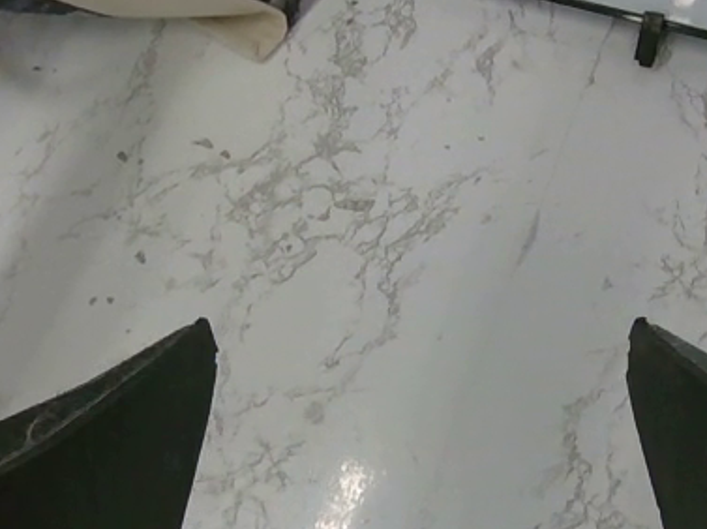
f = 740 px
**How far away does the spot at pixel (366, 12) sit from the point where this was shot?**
roughly 0.539 m

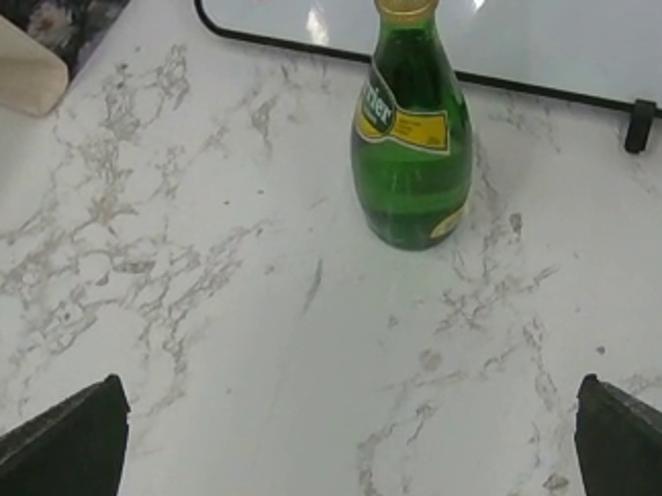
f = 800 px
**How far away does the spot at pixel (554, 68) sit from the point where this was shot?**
roughly 0.505 m

